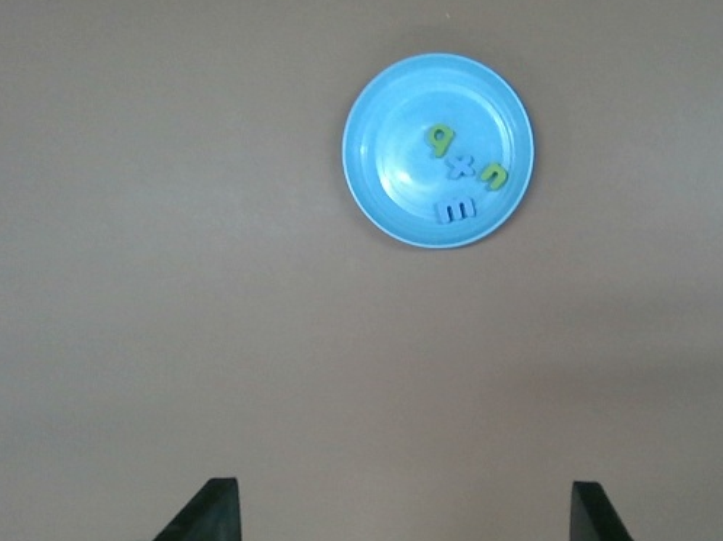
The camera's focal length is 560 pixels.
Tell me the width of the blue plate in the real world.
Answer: 200 mm wide.
